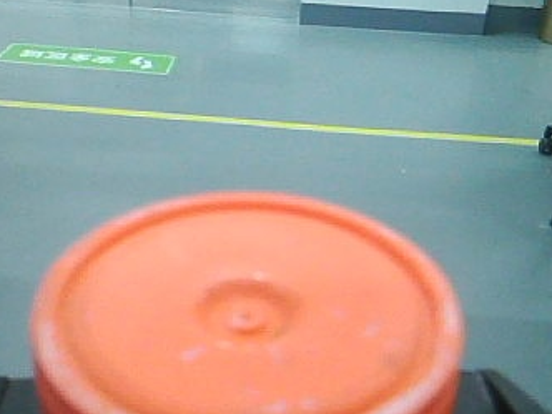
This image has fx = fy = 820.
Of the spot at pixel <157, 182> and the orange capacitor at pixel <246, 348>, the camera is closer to the orange capacitor at pixel <246, 348>.
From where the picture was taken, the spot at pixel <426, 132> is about 311 cm away.
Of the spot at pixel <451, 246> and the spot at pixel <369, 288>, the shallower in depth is the spot at pixel <369, 288>.
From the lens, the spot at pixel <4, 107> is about 309 cm away.
